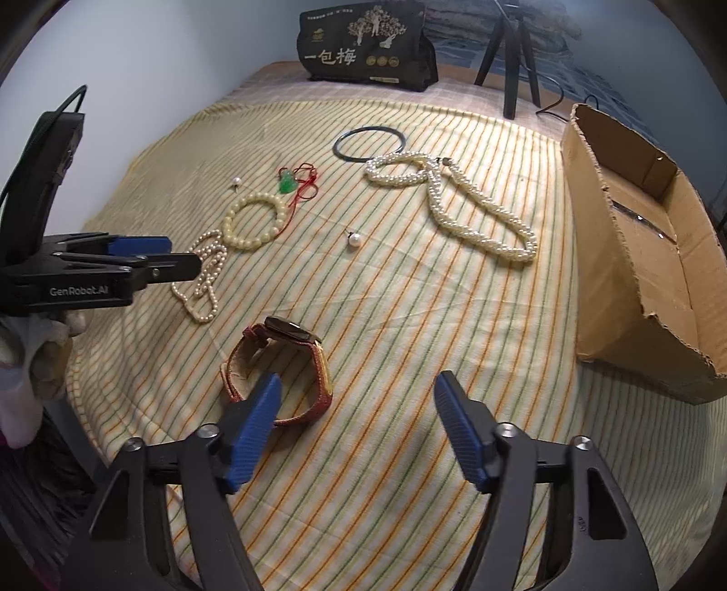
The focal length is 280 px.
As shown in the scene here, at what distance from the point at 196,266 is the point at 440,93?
0.376 m

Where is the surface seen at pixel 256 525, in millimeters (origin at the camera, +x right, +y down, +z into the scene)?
(-55, 122, 109)

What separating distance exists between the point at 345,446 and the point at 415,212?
0.511 feet

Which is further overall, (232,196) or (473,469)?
(232,196)

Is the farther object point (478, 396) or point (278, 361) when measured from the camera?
point (278, 361)

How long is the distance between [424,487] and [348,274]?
12.8 cm

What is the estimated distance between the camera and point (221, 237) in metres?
0.208

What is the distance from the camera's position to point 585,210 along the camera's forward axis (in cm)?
13.4

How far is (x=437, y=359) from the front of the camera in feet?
0.459

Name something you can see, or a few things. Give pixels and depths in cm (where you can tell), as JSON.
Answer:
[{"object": "black printed bag", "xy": [364, 50]}, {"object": "brown-strap watch", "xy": [282, 364], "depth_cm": 15.2}, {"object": "tripod", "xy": [509, 59]}, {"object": "open cardboard box", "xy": [636, 255]}]

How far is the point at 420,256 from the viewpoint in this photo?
0.558 feet

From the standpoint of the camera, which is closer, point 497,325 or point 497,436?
point 497,436

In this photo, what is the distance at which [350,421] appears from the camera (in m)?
0.132

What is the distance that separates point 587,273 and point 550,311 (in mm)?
36

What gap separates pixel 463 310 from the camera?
150 mm

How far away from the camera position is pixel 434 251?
17.0 cm

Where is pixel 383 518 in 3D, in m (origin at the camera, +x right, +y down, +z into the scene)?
(0.013, 0.106, 0.106)

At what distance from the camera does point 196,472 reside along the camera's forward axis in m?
0.054
